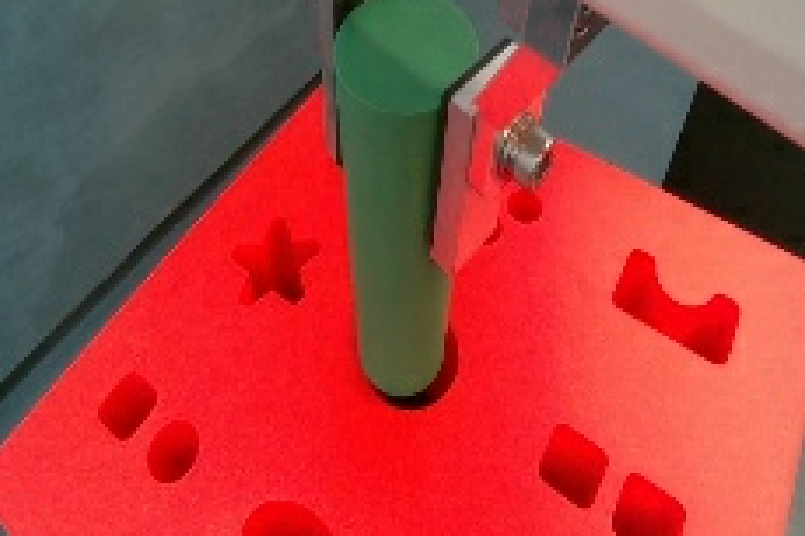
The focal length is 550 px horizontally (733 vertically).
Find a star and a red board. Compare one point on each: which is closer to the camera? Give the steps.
Star: pixel (278, 268), depth: about 24.9 cm
Red board: pixel (183, 338), depth: about 21.3 cm
Comparison: 21.3 < 24.9
Closer: red board
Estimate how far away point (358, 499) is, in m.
0.178
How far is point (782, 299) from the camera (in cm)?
20.4
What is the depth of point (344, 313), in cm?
21.4
